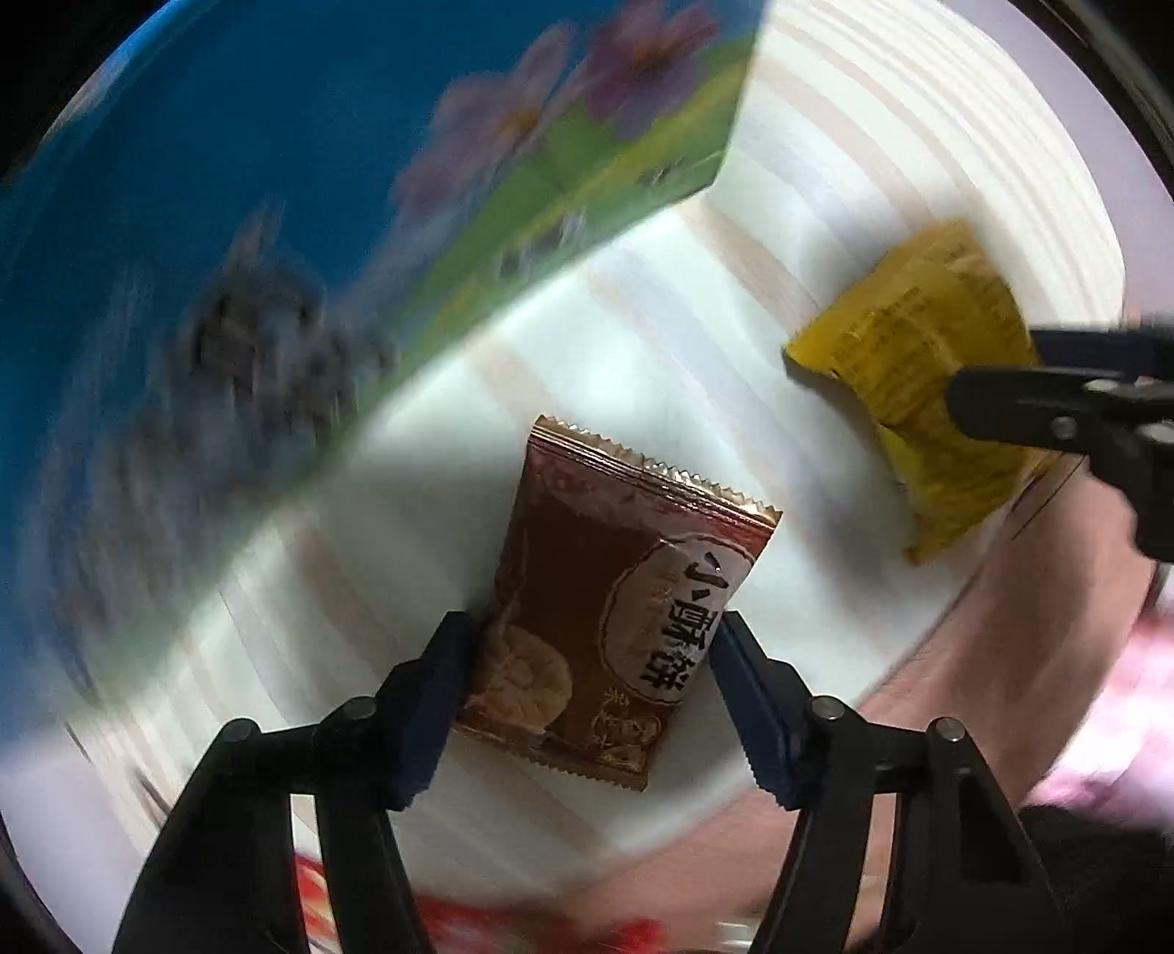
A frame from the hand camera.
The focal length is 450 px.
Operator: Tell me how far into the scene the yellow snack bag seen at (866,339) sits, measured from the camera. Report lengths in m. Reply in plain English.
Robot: Seen from the camera, the yellow snack bag seen at (866,339) lies at a depth of 0.103 m.
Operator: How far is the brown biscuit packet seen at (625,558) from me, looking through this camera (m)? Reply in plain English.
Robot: From the lens, the brown biscuit packet seen at (625,558) is about 0.099 m away.
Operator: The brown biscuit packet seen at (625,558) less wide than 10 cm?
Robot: Yep.
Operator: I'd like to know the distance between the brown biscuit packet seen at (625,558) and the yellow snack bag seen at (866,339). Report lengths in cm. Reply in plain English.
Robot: The 3D distance between the brown biscuit packet seen at (625,558) and the yellow snack bag seen at (866,339) comes to 9.0 cm.
